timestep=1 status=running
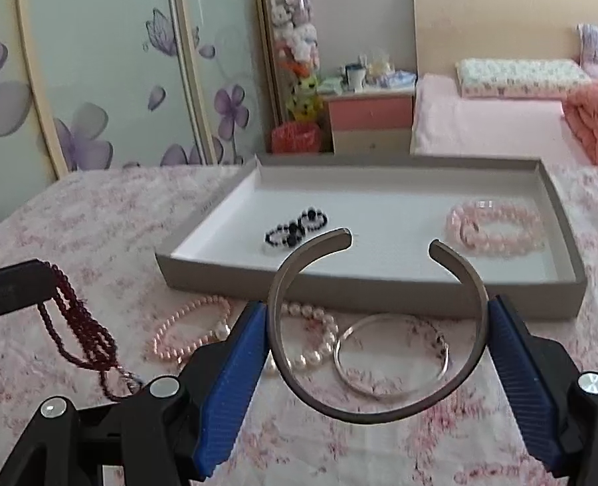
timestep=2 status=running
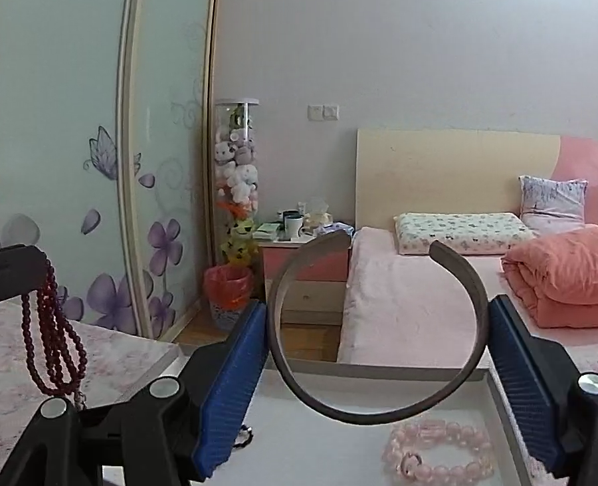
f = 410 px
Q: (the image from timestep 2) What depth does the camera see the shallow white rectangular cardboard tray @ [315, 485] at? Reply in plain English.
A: I'd say 0.3m.
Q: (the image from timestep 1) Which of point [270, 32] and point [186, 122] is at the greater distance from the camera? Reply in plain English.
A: Looks like point [270, 32].
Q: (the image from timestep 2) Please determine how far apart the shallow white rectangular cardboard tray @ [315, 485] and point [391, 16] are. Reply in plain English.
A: I'd say 2.3m.
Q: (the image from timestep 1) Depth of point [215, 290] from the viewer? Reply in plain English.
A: The depth is 0.3m.
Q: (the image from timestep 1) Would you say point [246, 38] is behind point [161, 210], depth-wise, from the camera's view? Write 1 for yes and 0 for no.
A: 1
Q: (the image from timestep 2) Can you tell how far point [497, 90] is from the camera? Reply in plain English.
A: Depth: 2.0m.
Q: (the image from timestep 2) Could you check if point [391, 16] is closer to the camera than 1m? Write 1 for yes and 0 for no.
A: 0
